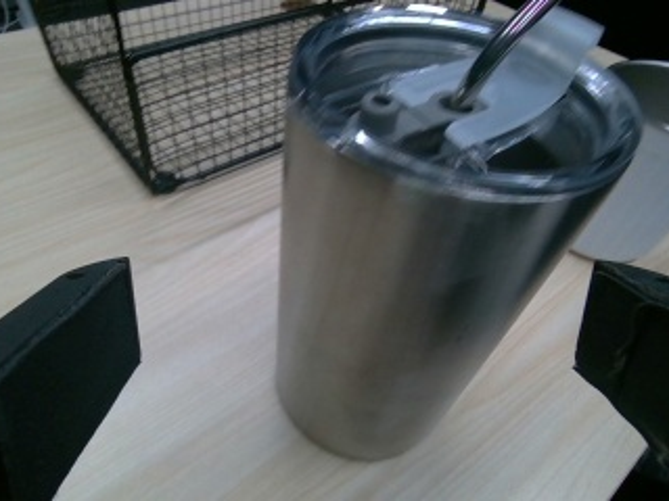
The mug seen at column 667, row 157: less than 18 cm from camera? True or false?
False.

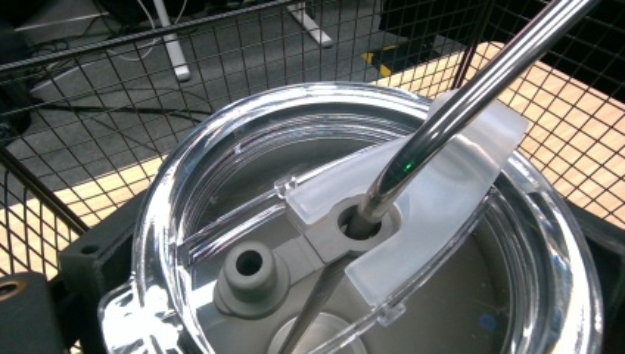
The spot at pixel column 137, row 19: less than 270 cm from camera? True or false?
True.

